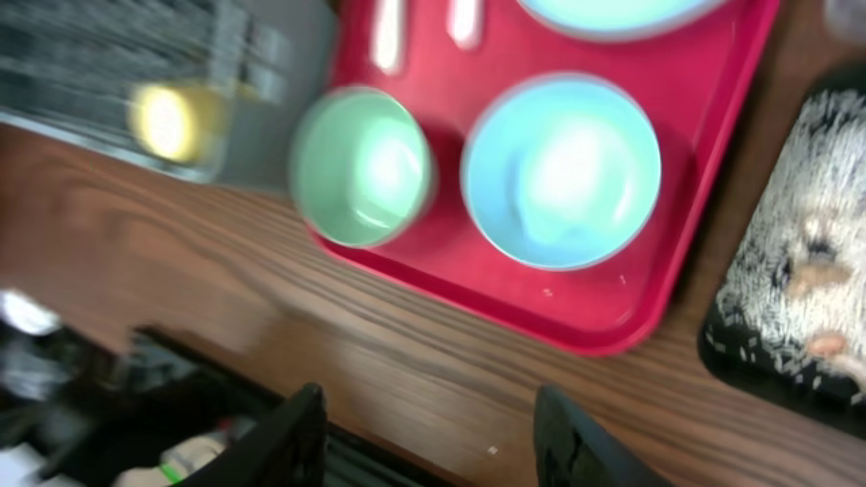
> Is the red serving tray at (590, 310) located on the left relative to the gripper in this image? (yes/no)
no
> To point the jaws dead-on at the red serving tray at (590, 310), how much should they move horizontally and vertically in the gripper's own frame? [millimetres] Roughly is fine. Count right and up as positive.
[114, -102]
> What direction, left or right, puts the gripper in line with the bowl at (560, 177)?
right
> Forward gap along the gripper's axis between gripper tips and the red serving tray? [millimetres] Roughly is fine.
192
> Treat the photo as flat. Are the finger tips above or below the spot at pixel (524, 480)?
above
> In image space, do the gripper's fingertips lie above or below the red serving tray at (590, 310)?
below
